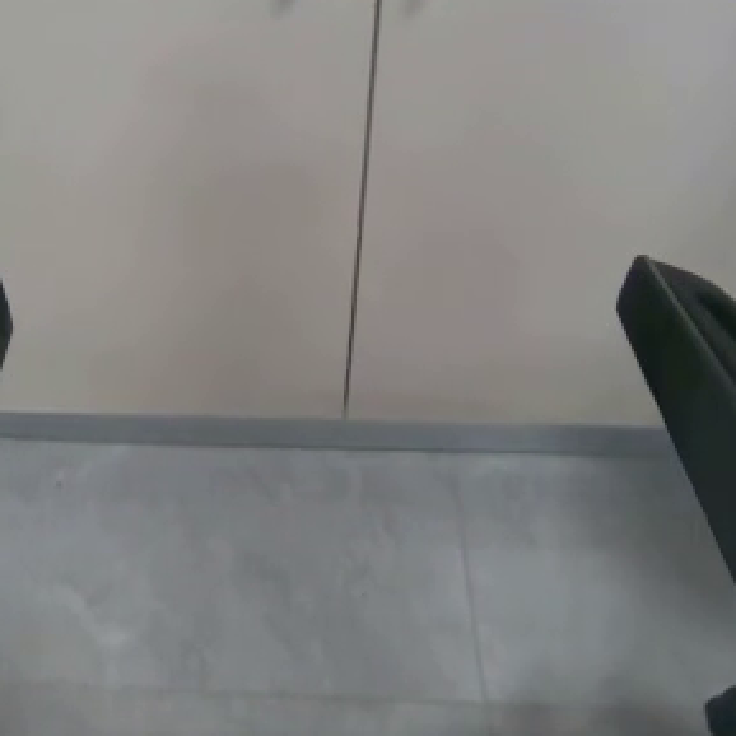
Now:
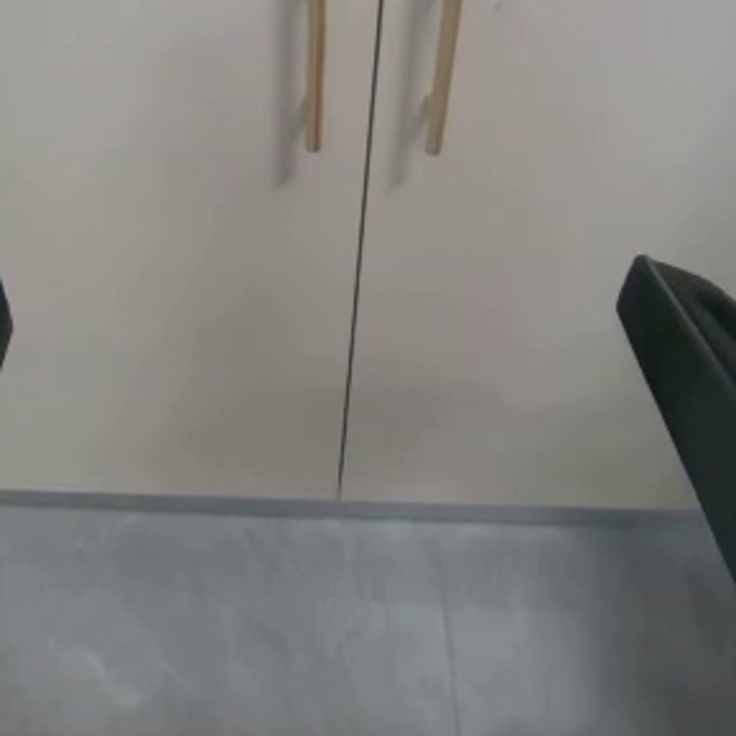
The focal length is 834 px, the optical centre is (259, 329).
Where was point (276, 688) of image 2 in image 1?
[276, 627]
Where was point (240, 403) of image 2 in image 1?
[236, 299]
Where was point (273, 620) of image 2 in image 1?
[273, 555]
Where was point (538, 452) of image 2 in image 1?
[569, 358]
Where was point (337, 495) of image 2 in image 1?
[343, 412]
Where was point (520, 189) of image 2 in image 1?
[559, 13]
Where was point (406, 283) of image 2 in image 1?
[424, 141]
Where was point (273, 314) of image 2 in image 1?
[273, 183]
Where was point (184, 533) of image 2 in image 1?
[176, 465]
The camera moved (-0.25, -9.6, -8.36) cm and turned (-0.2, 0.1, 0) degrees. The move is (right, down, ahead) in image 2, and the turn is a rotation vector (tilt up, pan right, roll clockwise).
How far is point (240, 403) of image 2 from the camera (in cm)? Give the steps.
Match in image 1: (236, 299)
Lens distortion: small
Corrected for the turn = (236, 299) rotated by (0.2, -0.1, 0) degrees = (235, 296)
Disparity in y = 296 - 403 = -107 px
Pixels from centre = 296 - 329 = -33 px
Depth = (focal length · move down - pixels from centre · move ahead) / disparity = (834 · (-9.6) - (-33) · (-8.36)) / (-107) = (-8006.4 - 275.88) / (-107) = -8282.28 / (-107) = 77.4 cm
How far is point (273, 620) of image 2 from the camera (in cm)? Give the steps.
Match in image 1: (273, 555)
Lens distortion: small
Corrected for the turn = (273, 555) rotated by (0.2, -0.1, 0) degrees = (272, 552)
Disparity in y = 552 - 620 = -68 px
Pixels from centre = 552 - 329 = 223 px
Depth = (focal length · move down - pixels from centre · move ahead) / disparity = (834 · (-9.6) - 223 · (-8.36)) / (-68) = (-8006.4 - (-1864.28)) / (-68) = -6142.12 / (-68) = 90.3 cm
